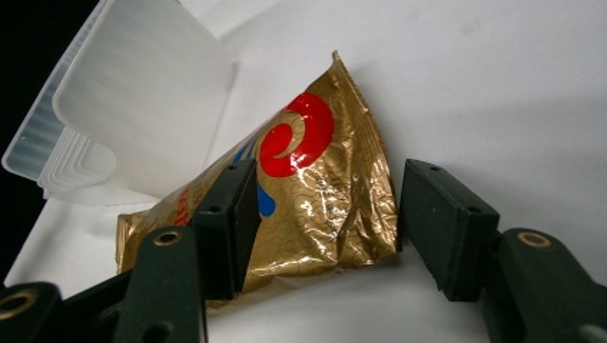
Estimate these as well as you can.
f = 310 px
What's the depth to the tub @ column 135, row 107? 17.8 centimeters
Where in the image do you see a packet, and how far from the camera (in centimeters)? column 315, row 177, 11.4 centimeters
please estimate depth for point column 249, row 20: 26.8 centimeters
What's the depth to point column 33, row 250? 47.0 centimeters
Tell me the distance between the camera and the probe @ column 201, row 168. No probe in this image
